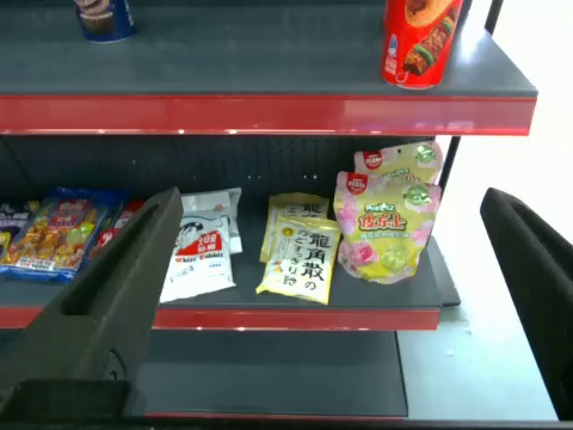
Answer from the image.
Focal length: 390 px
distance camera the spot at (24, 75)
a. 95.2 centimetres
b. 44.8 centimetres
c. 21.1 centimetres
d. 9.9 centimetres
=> b
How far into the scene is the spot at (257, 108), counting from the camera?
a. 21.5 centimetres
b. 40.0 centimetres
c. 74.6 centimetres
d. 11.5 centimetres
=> b
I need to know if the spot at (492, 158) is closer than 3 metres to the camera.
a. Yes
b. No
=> a
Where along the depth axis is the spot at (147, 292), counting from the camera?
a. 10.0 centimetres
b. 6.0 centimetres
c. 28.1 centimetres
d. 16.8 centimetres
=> a
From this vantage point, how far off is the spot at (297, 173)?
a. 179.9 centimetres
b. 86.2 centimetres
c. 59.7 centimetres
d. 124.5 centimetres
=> b
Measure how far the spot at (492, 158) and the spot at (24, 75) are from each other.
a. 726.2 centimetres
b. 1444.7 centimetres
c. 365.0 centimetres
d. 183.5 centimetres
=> d
